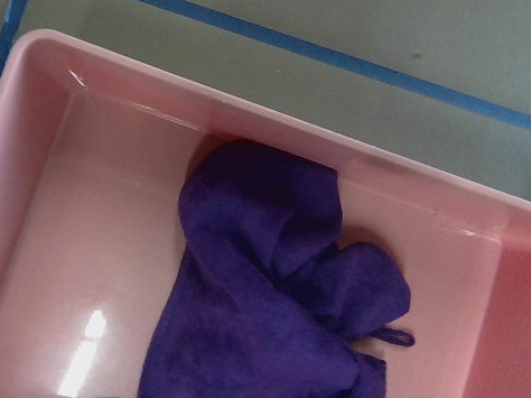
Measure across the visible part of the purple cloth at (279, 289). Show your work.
Actual size: about 13.6 cm
Edges: (180, 268), (400, 315)
Size in the image = sqrt((400 - 180)^2 + (315 - 268)^2) = 225 px
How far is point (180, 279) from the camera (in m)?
0.321
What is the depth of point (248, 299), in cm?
28.0
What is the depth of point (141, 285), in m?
0.324
